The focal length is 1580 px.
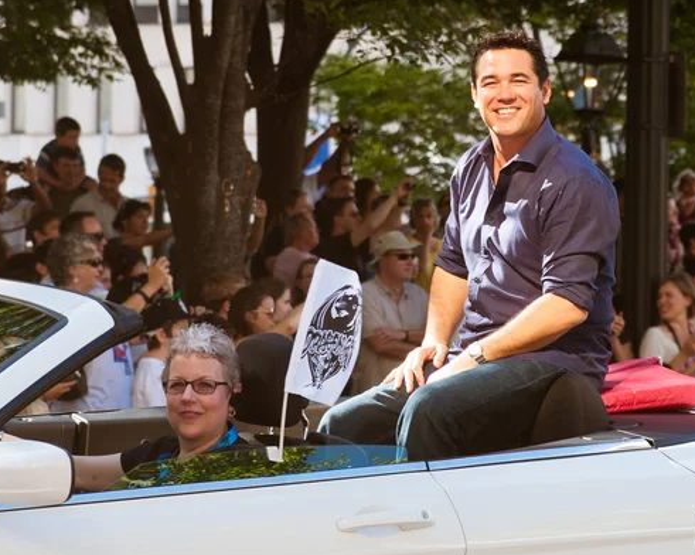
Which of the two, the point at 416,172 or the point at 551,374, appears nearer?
the point at 551,374

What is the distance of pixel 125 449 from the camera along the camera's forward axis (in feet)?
15.8

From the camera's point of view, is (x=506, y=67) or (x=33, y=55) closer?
(x=506, y=67)

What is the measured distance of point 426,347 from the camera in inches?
186

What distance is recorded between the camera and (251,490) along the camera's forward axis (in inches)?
140

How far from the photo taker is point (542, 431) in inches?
160

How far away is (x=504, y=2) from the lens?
14.3m

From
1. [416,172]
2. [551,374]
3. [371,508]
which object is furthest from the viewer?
[416,172]

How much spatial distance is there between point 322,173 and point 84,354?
10574 millimetres

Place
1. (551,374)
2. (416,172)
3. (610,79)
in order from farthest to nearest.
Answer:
1. (416,172)
2. (610,79)
3. (551,374)

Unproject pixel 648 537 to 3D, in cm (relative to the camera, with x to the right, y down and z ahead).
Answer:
(70, 61, 368)

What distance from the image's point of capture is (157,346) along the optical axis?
7.60 m

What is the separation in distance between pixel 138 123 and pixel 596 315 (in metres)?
51.9

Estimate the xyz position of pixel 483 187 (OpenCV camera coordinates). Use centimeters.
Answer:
(41, -27, 471)

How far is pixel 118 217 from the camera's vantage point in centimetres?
1066

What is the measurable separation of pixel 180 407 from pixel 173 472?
0.74 m

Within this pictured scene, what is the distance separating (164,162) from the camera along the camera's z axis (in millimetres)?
10411

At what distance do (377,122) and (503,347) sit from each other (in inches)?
945

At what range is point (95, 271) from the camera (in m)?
7.76

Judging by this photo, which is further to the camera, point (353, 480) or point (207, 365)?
point (207, 365)

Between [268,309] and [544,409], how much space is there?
12.9 feet

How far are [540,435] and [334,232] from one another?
748 cm

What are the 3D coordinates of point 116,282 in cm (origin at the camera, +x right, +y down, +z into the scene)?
(-135, 3, 927)
